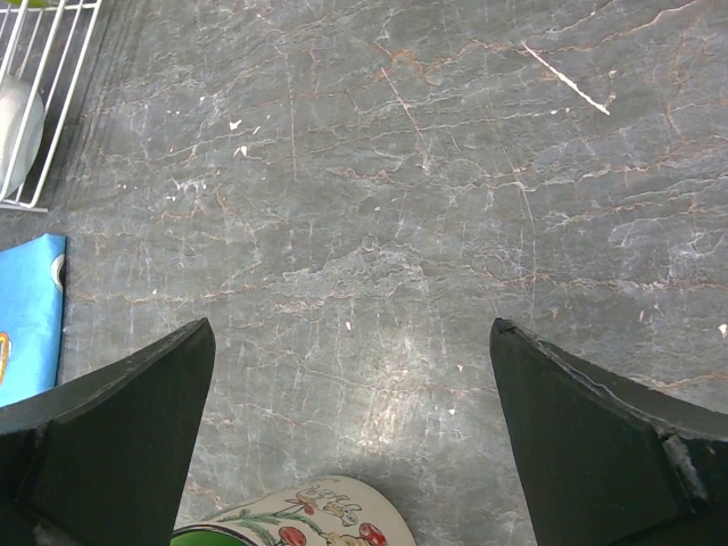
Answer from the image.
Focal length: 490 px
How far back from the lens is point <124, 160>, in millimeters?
417

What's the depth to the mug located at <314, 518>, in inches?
8.5

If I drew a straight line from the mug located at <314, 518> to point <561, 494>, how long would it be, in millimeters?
145

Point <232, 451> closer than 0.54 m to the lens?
Yes.

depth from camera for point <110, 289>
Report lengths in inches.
15.6

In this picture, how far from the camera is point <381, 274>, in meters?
0.300

